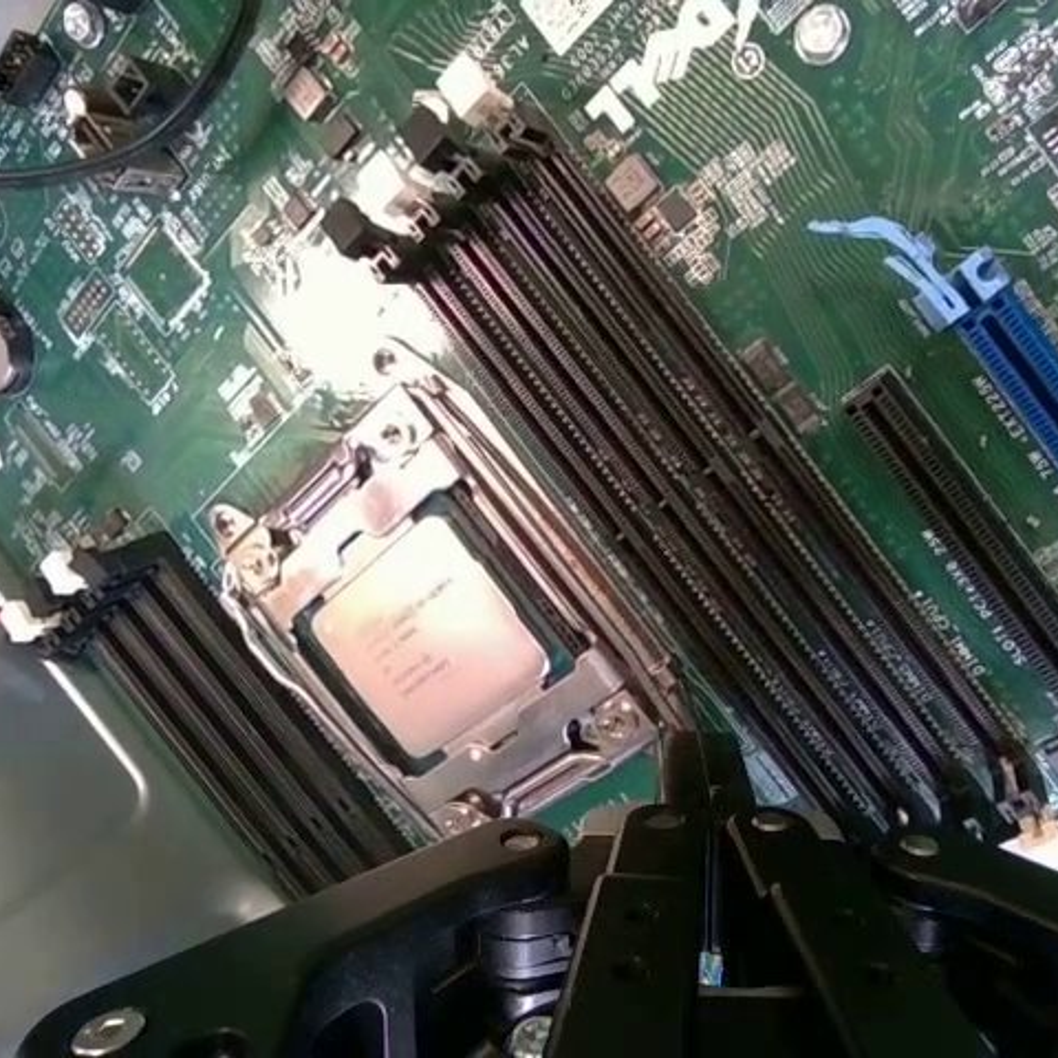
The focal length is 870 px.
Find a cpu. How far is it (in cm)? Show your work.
Pixel: (433, 644)
Opposite edges: (366, 565), (486, 720)
Apparent span = sqrt((486 - 366)**2 + (720 - 565)**2) = 196 px
Physical span ~ 3.9 cm
Distance = focal length * physical span / apparent span = 870 * 3.9 / 196 = 17.3 cm
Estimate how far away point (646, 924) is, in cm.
8.6
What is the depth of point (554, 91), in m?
0.143
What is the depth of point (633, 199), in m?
0.142
